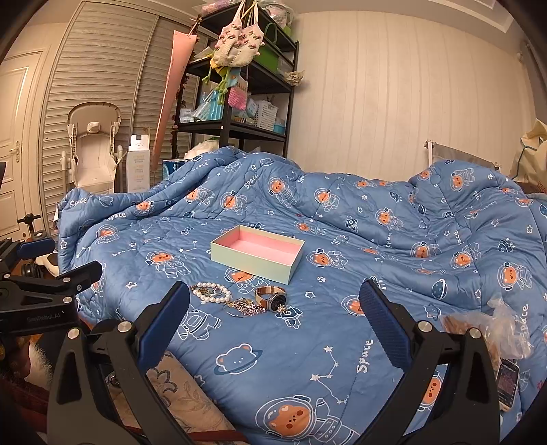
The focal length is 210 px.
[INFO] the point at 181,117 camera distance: 1167mm
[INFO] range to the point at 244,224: 753mm
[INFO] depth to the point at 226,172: 778mm
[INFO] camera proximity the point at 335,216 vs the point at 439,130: The point at 335,216
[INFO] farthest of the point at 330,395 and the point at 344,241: The point at 344,241
